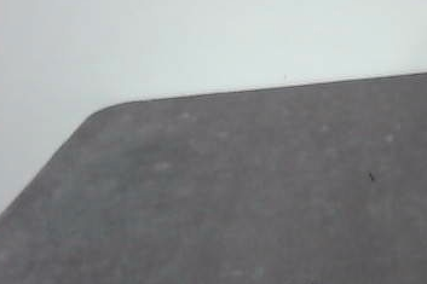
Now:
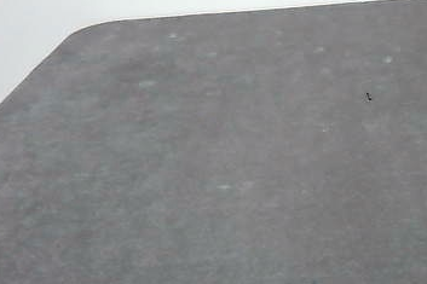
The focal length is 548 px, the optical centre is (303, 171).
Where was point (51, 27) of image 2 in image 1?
[71, 109]
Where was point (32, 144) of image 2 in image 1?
[55, 231]
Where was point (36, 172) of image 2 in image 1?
[60, 260]
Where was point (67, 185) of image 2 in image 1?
[89, 273]
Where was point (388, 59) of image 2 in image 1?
[390, 138]
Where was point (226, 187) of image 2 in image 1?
[239, 274]
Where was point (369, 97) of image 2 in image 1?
[372, 177]
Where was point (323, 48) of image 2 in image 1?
[328, 127]
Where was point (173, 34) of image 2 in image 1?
[186, 114]
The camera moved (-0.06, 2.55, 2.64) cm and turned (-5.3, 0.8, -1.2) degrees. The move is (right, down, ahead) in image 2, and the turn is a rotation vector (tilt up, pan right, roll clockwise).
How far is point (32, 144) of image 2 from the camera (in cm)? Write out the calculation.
Same point in image 1: (55, 231)
Lens distortion: small
With the camera's turn undone = (55, 231) rotated by (5.3, -0.8, 1.2) degrees = (46, 175)
Disparity in y = 175 - 144 = 31 px
Pixels from centre = 175 - 171 = 4 px
Depth = (focal length * move down - pixels from centre * move ahead) / disparity = (548 * 2.55 - 4 * 2.64) / 31 = (1397.4 - 10.56) / 31 = 1386.84 / 31 = 44.7 cm
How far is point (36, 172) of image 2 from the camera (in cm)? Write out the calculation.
Same point in image 1: (60, 260)
Lens distortion: small
With the camera's turn undone = (60, 260) rotated by (5.3, -0.8, 1.2) degrees = (52, 204)
Disparity in y = 204 - 172 = 32 px
Pixels from centre = 204 - 171 = 33 px
Depth = (focal length * move down - pixels from centre * move ahead) / disparity = (548 * 2.55 - 33 * 2.64) / 32 = (1397.4 - 87.12) / 32 = 1310.28 / 32 = 40.9 cm
